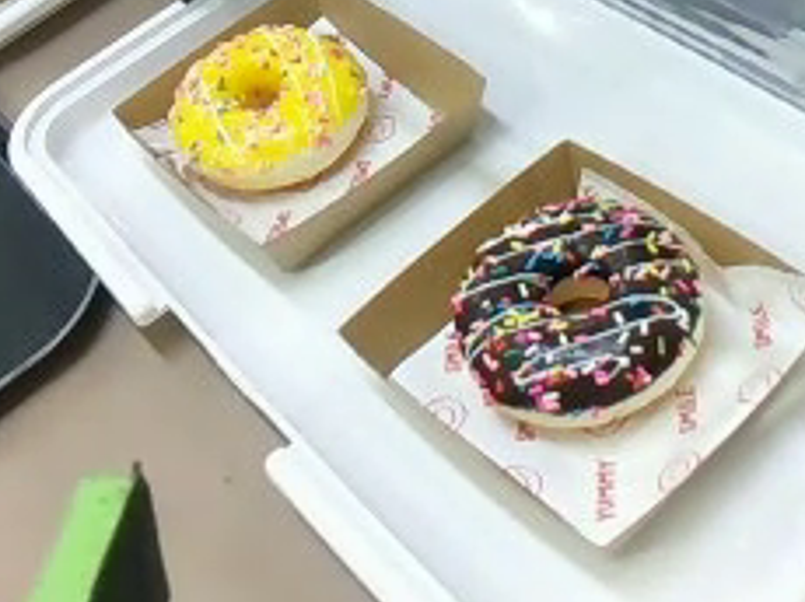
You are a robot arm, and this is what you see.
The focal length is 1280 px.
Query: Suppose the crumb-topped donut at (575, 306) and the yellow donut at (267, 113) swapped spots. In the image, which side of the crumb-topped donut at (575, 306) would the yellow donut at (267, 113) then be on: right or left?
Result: Right.
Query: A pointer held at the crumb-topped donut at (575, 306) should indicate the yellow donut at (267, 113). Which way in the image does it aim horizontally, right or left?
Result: Left.
